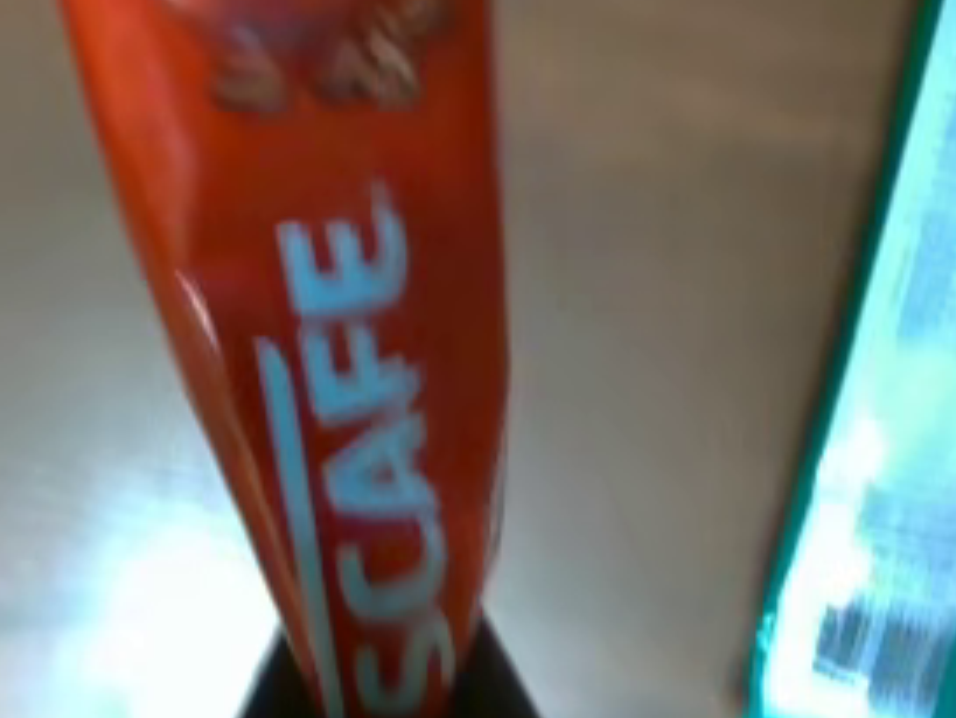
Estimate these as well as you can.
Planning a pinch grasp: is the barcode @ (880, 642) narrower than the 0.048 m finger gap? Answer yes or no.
Yes
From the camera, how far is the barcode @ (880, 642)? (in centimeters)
33.0 cm
